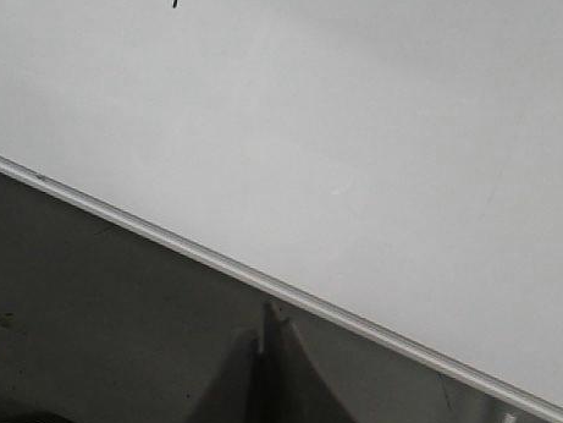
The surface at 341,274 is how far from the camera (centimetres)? 48.1
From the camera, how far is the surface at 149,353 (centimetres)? 116.8
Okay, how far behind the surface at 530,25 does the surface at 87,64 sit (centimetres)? 11.4
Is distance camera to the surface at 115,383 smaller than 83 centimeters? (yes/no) No
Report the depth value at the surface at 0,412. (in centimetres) 110.8
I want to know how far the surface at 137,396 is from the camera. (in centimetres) 113.4
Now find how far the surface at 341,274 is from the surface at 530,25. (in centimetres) 22.5
